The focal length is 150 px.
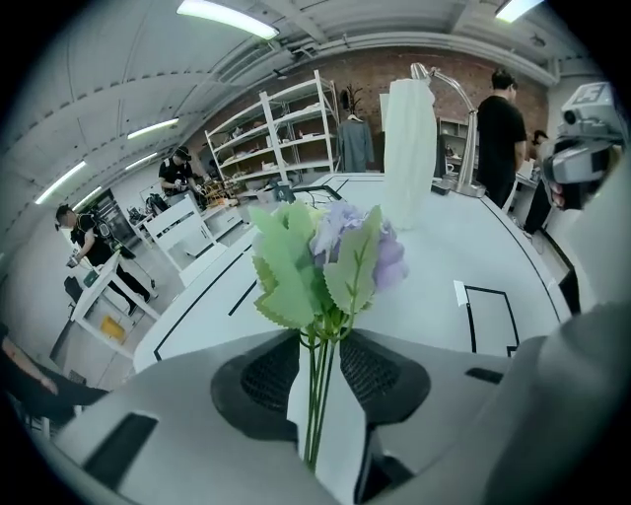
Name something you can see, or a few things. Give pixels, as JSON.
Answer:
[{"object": "flowers", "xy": [330, 257]}]

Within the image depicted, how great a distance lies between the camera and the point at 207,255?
941 mm

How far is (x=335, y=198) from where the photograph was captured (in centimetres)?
30.7

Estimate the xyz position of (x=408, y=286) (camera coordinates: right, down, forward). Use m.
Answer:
(0.095, 0.033, 0.140)

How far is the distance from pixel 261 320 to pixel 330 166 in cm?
251.5

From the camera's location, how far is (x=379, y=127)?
186.6cm

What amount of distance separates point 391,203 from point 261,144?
146.44 inches

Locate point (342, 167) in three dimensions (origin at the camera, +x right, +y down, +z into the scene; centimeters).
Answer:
(44.7, -158.7, 245.3)

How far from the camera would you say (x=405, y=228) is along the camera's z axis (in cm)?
21.7

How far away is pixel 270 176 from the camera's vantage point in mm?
3164

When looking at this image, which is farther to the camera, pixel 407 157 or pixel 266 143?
pixel 266 143

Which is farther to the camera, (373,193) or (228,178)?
(228,178)

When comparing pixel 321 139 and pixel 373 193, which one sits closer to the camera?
pixel 373 193

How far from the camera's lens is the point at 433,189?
0.331 metres

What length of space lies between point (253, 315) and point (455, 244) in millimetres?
284

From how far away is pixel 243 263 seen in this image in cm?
21.2

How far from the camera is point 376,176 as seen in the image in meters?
0.483

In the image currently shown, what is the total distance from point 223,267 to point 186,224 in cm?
102.0
